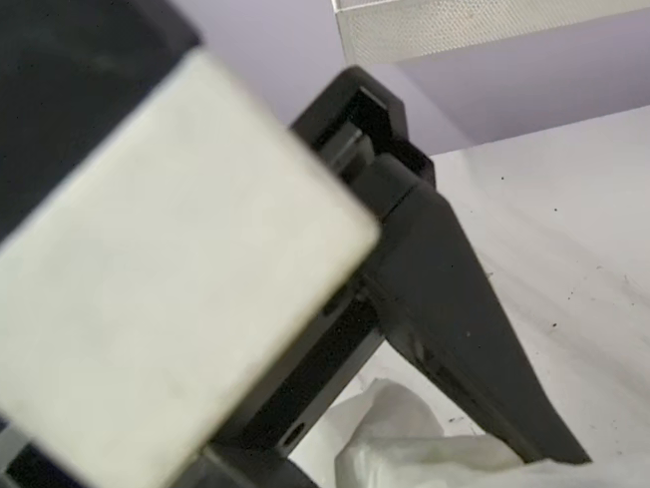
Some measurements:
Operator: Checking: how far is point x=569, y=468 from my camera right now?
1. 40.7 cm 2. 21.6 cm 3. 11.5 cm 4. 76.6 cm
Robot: 3
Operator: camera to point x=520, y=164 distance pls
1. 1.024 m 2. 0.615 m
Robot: 2
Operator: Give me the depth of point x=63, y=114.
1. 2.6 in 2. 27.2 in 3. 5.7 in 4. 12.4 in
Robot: 1
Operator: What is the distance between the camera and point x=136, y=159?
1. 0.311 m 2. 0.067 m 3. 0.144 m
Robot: 2
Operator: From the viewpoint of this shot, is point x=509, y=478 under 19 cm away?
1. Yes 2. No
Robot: 1
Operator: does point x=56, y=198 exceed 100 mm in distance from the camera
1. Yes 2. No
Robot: 2
